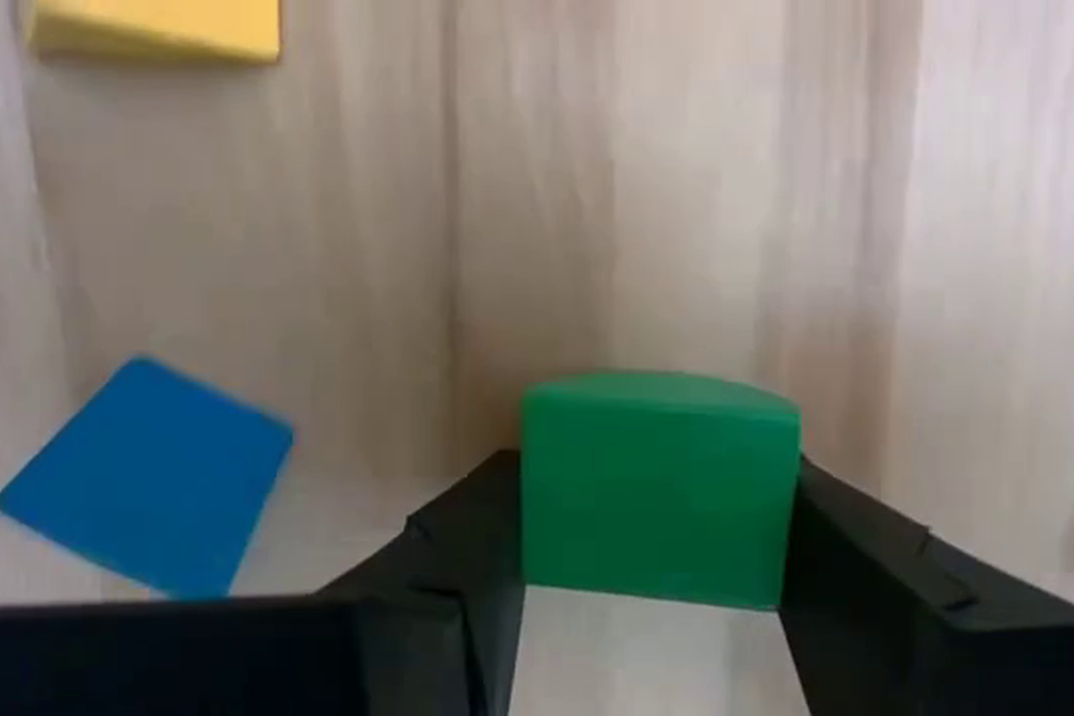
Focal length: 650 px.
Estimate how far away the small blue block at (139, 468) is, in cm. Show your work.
Real size ≈ 3.2 cm
Opposite edges: (62, 431), (256, 524)
Size in the image = √((256 - 62)² + (524 - 431)²) = 215 px
Depth = focal length × real size / size in the image = 650 × 3.2 / 215 = 9.7 cm
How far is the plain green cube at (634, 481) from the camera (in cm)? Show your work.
Real size ≈ 3.5 cm
Opposite edges: (524, 469), (792, 500)
Size in the image = √((792 - 524)² + (500 - 469)²) = 270 px
Depth = focal length × real size / size in the image = 650 × 3.5 / 270 = 8.4 cm
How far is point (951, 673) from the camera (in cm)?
5.7
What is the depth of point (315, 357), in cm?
10.2
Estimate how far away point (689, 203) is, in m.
0.099
